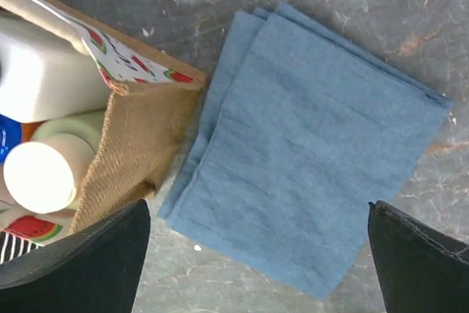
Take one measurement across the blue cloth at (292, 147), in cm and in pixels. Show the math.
True span: about 23.1 cm
Opposite edges: (229, 255), (353, 44)
Span in the image = sqrt((353 - 229)^2 + (255 - 44)^2) = 245 px
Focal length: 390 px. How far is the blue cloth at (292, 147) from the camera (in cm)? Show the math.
Depth = focal length * true span / span in the image = 390 * 23.1 / 245 = 36.8 cm
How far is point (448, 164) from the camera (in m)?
0.37
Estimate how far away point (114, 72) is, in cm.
23.4
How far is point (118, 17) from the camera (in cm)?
36.5
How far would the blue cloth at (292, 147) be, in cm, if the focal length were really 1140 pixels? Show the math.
Depth = focal length * true span / span in the image = 1140 * 23.1 / 245 = 107.5 cm
